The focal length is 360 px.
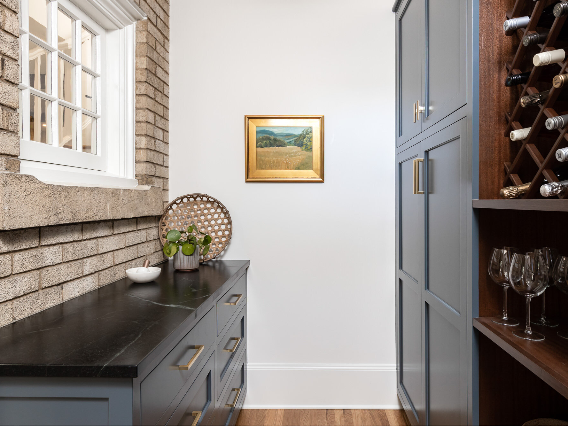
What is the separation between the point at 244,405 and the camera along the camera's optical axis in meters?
2.26

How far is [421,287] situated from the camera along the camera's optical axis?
5.57 ft

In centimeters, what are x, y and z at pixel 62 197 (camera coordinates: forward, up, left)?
(129, 5, 78)

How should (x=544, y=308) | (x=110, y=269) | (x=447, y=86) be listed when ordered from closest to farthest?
(x=544, y=308)
(x=447, y=86)
(x=110, y=269)

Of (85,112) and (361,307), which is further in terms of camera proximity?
(361,307)

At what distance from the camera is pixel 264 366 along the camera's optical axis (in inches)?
89.4

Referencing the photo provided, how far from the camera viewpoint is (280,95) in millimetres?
2253

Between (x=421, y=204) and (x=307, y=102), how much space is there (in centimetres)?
100

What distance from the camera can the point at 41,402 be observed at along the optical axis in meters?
0.86

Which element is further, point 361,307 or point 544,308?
point 361,307

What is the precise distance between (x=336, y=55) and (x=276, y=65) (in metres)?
0.38

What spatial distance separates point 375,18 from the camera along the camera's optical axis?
2.21 metres

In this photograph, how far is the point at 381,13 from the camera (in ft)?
7.25

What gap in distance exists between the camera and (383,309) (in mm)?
2252

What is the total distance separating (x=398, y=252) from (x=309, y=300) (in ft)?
2.08

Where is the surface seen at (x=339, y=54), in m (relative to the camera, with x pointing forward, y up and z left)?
(2.23, 0.99, -0.35)

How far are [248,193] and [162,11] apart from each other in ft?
3.96

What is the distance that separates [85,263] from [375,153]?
1670 mm

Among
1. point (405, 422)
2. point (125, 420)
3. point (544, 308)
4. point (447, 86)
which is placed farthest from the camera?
point (405, 422)

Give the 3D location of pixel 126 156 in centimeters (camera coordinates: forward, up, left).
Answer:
(193, 30, 83)

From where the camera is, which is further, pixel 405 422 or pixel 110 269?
pixel 405 422

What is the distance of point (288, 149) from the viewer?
2251 mm

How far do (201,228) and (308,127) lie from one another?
920mm
